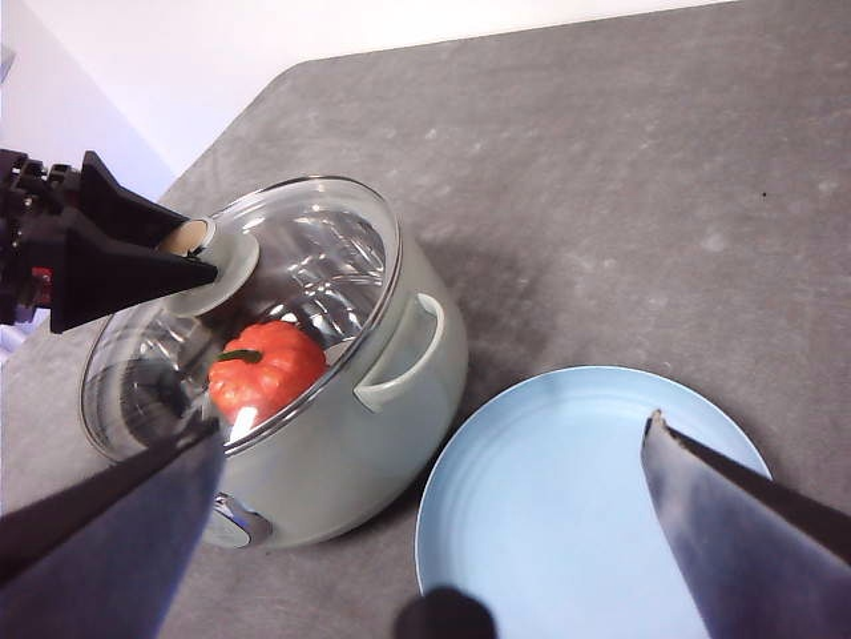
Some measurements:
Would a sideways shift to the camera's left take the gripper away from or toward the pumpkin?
toward

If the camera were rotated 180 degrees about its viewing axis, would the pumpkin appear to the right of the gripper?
yes

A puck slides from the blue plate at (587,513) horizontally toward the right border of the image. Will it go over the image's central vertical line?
no

